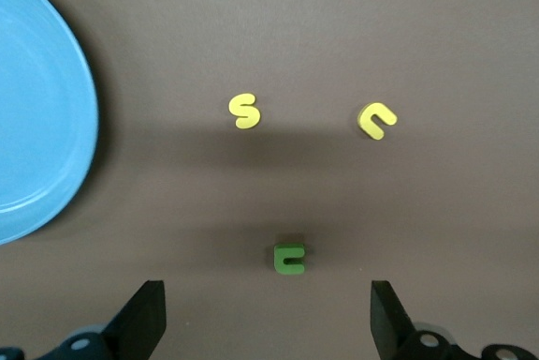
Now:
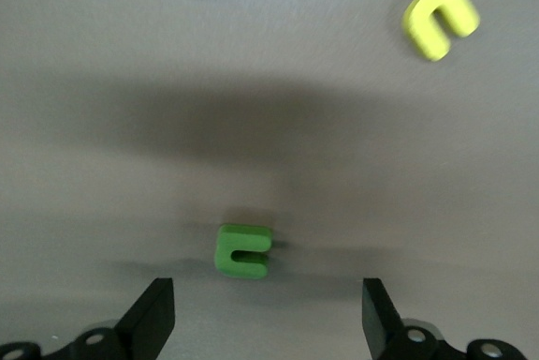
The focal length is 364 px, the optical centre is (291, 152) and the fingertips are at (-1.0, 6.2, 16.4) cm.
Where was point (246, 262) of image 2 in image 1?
[292, 264]
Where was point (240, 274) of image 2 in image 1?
[290, 272]
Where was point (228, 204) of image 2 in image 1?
[278, 232]
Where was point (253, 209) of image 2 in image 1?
[292, 233]
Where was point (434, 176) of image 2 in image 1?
[393, 200]
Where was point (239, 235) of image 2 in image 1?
[286, 249]
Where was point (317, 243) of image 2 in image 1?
[332, 249]
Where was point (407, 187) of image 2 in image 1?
[379, 208]
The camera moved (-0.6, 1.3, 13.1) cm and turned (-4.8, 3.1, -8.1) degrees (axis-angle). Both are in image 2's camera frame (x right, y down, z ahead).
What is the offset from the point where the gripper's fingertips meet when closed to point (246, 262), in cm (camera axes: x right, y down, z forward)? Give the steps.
Same point in image 1: (292, 264)
Lens distortion: small
Corrected for the turn = (292, 264) rotated by (4.8, -3.1, 8.1) degrees = (259, 229)
Disparity in y = 229 - 262 = -33 px
Pixels from centre = 229 - 152 = 77 px
Depth = (focal length * move down - pixels from centre * move ahead) / disparity = (364 * 1.3 - 77 * 13.1) / (-33) = (473.2 - 1008.7) / (-33) = -535.5 / (-33) = 16.2 cm
Right of the camera = (x - centre x) * depth / focal length = (246 - 291) * 16.2 / 364 = -2.0 cm
Down from the camera = (y - centre y) * depth / focal length = (262 - 152) * 16.2 / 364 = 4.9 cm
Offset = (right, down, depth) - fingertips = (-2.0, 4.9, 16.2) - (-1.0, 6.2, 16.4) = (-1.0, -1.3, -0.2) cm
Between the fingers? maybe
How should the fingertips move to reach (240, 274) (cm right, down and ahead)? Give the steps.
Same point in image 1: (290, 272)
Lens distortion: small
Corrected for the turn = (290, 272) rotated by (4.8, -3.1, 8.1) degrees = (256, 237)
Disparity in y = 237 - 274 = -37 px
Pixels from centre = 237 - 152 = 85 px
Depth = (focal length * move down - pixels from centre * move ahead) / disparity = (364 * 1.3 - 85 * 13.1) / (-37) = (473.2 - 1113.5) / (-37) = -640.3 / (-37) = 17.3 cm
Right of the camera = (x - centre x) * depth / focal length = (240 - 291) * 17.3 / 364 = -2.4 cm
Down from the camera = (y - centre y) * depth / focal length = (274 - 152) * 17.3 / 364 = 5.8 cm
Offset = (right, down, depth) - fingertips = (-2.4, 5.8, 17.3) - (-1.0, 6.2, 16.4) = (-1.4, -0.4, 0.9) cm
Between the fingers? maybe
